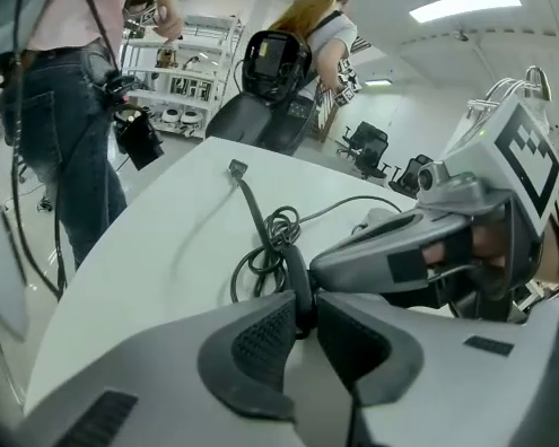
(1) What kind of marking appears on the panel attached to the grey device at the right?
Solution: A black-and-white blocky pattern
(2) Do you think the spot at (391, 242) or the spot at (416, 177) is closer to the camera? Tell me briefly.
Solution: The spot at (391, 242) is closer to the camera.
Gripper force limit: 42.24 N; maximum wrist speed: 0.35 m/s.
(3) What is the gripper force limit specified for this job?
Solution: The gripper force limit is 42.24 N.
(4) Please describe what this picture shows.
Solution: A gripper's dark-padded jaws are at a black cable on a white table, with another grey gripper device held at the right and people standing in a bright room behind.
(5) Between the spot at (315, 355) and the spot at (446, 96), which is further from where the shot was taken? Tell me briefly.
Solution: I'd go with the spot at (446, 96).
